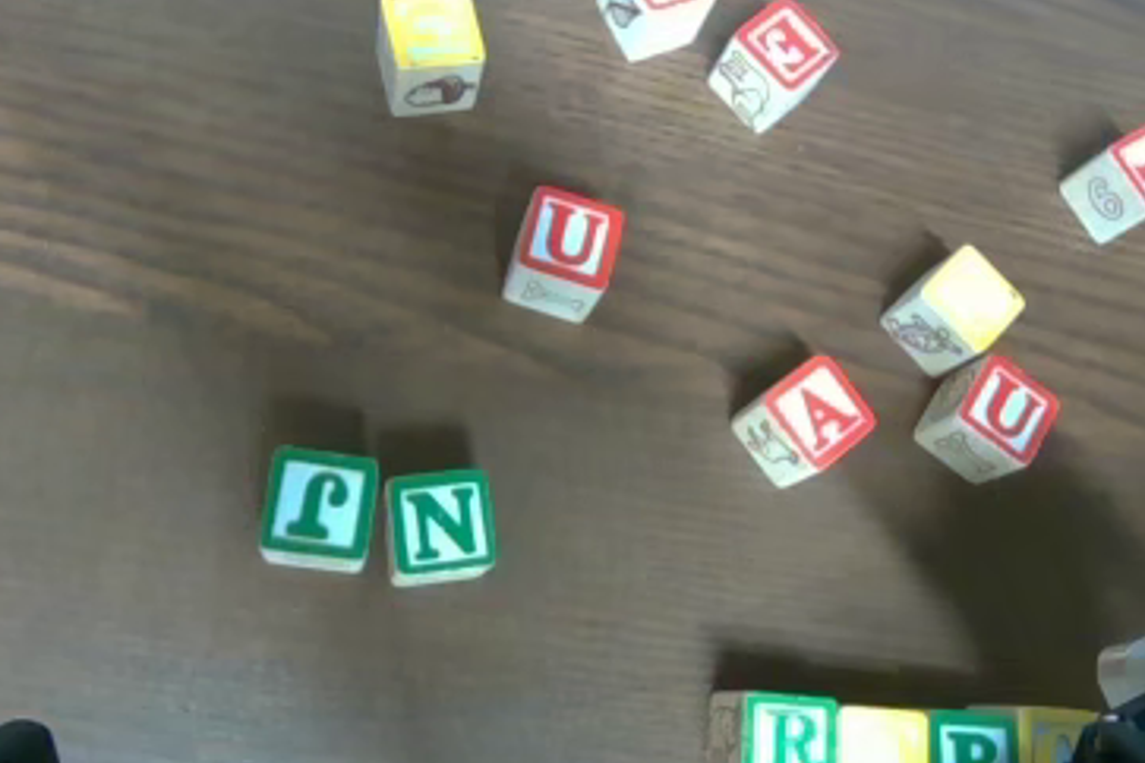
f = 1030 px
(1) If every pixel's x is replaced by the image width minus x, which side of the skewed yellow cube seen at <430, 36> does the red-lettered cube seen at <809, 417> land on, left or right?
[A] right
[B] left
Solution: B
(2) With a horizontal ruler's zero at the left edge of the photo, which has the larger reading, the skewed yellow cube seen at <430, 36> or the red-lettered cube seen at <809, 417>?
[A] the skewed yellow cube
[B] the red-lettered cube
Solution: B
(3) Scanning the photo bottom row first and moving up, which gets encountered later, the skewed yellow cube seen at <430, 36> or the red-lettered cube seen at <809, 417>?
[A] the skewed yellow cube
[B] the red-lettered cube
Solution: A
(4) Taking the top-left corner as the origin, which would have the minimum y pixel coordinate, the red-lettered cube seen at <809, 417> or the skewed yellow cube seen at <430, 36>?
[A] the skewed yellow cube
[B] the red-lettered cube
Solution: A
